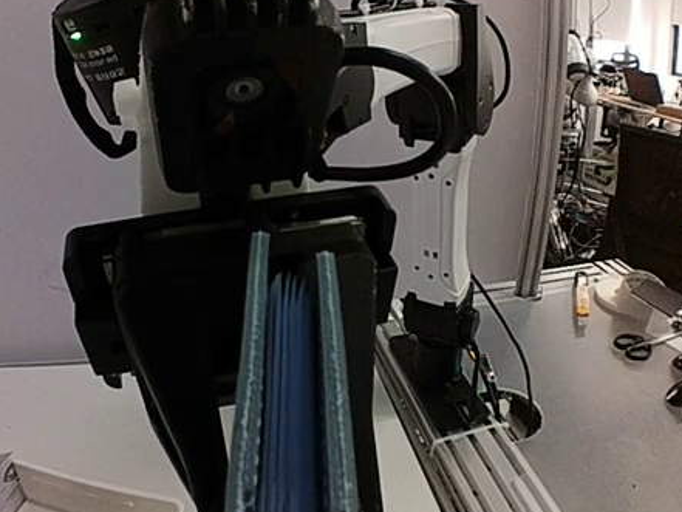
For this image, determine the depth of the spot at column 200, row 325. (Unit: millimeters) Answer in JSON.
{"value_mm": 130}
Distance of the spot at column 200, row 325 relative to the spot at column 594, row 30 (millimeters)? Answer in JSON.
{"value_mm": 5059}
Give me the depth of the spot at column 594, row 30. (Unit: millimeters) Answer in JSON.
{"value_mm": 4115}
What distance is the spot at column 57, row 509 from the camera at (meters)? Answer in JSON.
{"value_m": 0.459}
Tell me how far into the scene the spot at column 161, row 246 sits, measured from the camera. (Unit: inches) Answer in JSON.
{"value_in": 5.4}
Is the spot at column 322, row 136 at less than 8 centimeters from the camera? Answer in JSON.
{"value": false}
